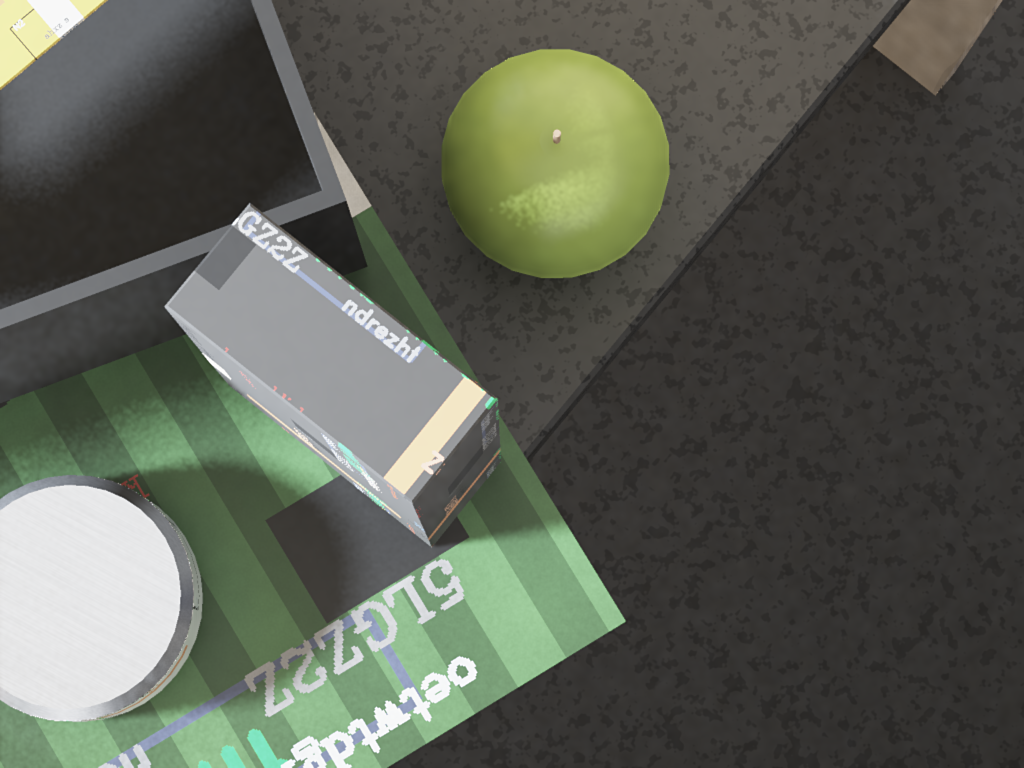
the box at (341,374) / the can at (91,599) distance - 18.3cm.
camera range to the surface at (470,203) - 90.4cm.
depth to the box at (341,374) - 77.2cm.
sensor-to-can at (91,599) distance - 90.8cm.
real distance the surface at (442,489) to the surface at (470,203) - 12.7cm.
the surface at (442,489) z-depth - 82.0cm.
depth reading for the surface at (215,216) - 95.8cm.
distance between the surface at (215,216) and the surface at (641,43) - 16.9cm.
